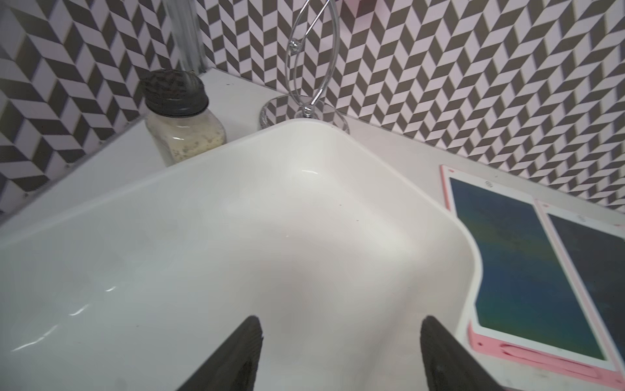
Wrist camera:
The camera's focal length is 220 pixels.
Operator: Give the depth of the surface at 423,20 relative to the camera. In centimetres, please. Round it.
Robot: ~34 cm
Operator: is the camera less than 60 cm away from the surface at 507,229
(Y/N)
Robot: Y
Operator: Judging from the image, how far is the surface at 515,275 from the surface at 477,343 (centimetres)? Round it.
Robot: ~13 cm
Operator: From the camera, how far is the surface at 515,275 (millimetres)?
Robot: ~303 mm
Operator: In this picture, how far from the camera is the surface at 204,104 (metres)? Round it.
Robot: ~0.19 m
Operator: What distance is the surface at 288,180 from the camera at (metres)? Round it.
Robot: ~0.29 m
